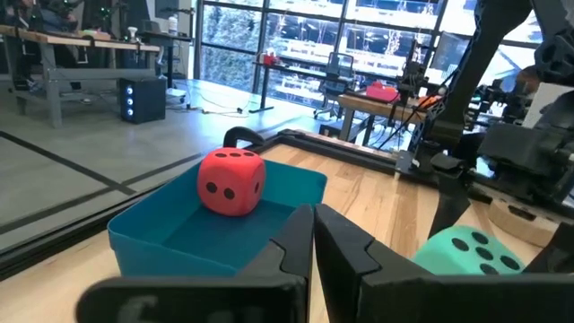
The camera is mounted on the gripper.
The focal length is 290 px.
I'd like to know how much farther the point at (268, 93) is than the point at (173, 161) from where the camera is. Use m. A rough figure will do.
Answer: 2.3 m
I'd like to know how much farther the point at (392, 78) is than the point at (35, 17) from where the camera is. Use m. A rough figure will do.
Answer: 1.5 m
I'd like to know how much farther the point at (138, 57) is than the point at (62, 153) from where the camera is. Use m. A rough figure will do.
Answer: 1.0 m
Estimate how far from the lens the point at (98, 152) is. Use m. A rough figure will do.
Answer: 2.5 m
